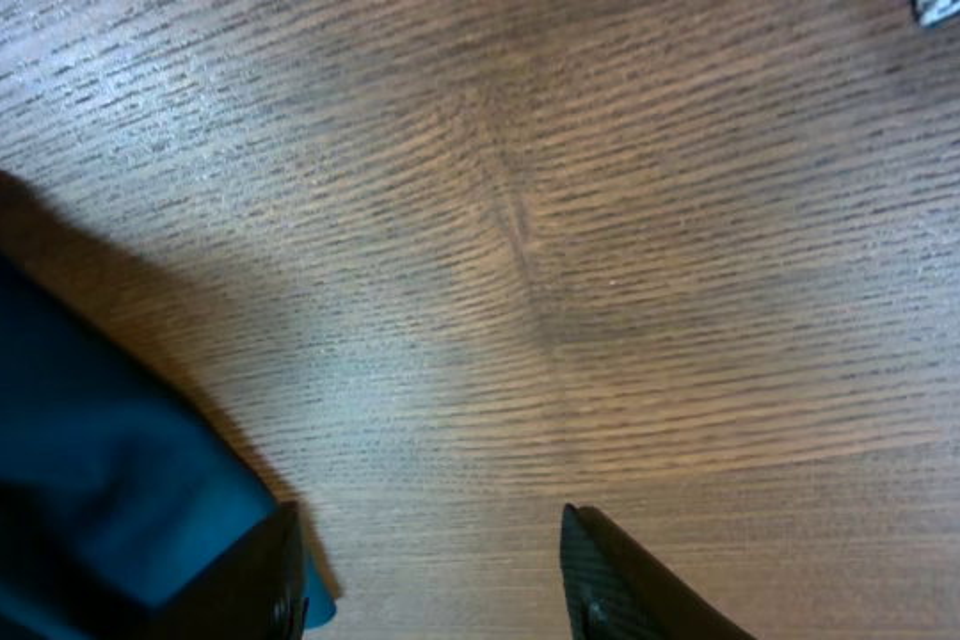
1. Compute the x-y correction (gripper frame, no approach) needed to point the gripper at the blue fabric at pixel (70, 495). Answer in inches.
Left by 4.5 inches, then down by 1.9 inches.
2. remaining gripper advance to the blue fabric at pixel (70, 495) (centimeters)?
Approximately 6.1 centimeters.
